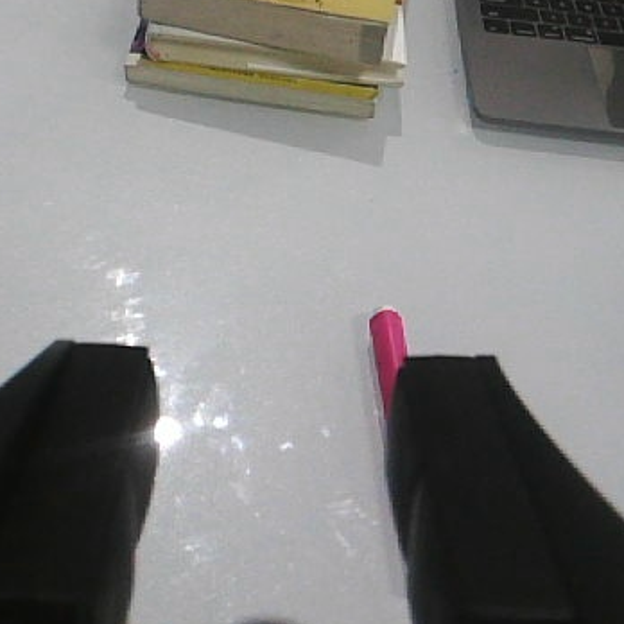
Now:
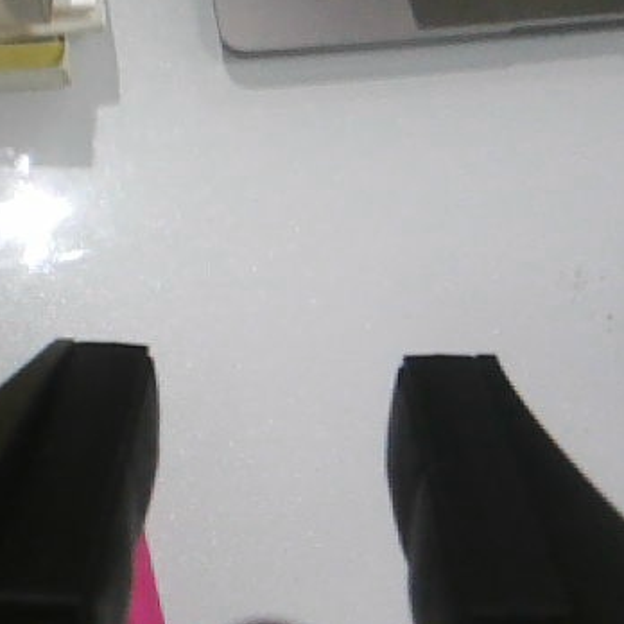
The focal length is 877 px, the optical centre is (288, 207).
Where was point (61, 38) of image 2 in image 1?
[376, 86]
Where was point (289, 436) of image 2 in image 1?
[502, 330]
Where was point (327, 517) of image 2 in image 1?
[525, 380]
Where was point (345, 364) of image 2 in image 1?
[544, 301]
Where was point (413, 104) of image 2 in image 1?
[603, 170]
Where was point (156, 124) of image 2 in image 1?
[426, 147]
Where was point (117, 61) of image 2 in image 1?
[403, 110]
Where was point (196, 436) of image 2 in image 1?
[439, 315]
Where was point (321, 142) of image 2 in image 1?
[536, 178]
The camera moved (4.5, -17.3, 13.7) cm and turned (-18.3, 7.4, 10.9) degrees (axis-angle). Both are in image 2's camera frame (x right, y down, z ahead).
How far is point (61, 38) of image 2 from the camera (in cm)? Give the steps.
In image 1: (376, 86)
Lens distortion: small
With the camera's turn undone = (376, 86) rotated by (18.3, -7.4, -10.9) degrees = (210, -227)
Disparity in y = -227 - 38 = -265 px
Pixels from centre = -227 - 207 = -434 px
Depth = (focal length * move down - pixels from centre * move ahead) / disparity = (877 * (-17.3) - (-434) * 13.7) / (-265) = (-15172.1 - (-5945.8)) / (-265) = -9226.3 / (-265) = 34.8 cm
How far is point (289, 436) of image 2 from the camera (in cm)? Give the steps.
In image 1: (502, 330)
Lens distortion: small
With the camera's turn undone = (502, 330) rotated by (18.3, -7.4, -10.9) degrees = (379, 17)
Disparity in y = 17 - 436 = -419 px
Pixels from centre = 17 - 207 = -190 px
Depth = (focal length * move down - pixels from centre * move ahead) / disparity = (877 * (-17.3) - (-190) * 13.7) / (-419) = (-15172.1 - (-2603)) / (-419) = -12569.1 / (-419) = 30.0 cm
